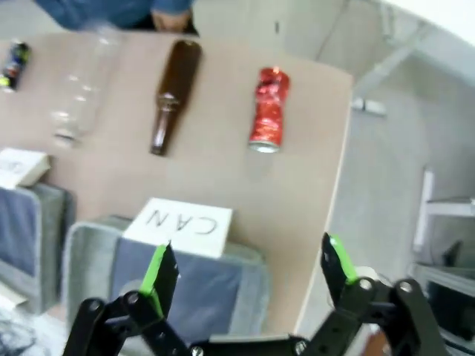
Q: How about the crushed red can, does it exceed 0.07 m across? Yes or no?
A: no
Q: Range to the crushed red can? In metres, please.
A: 0.392
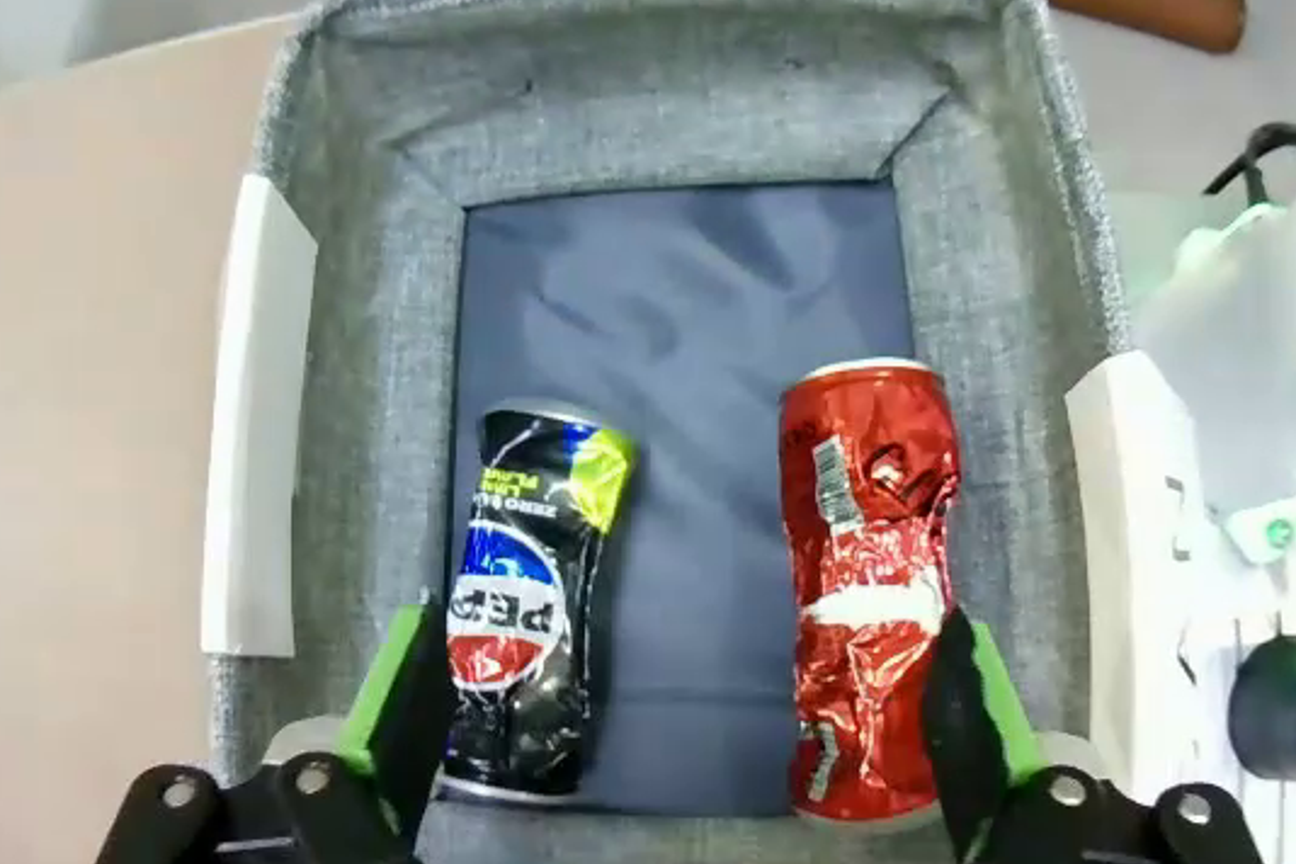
Q: Range to the Pepsi can near (530, 595)? In metres, please.
A: 0.243
